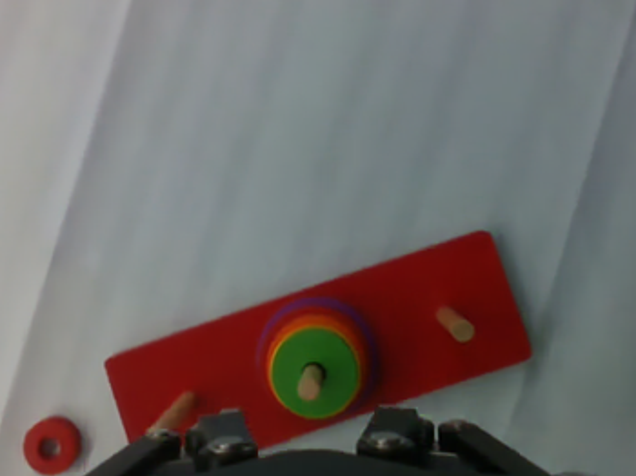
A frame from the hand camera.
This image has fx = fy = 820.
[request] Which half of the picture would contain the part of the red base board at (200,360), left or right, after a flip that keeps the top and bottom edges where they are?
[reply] Right
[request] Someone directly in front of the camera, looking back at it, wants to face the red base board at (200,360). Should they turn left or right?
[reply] Right
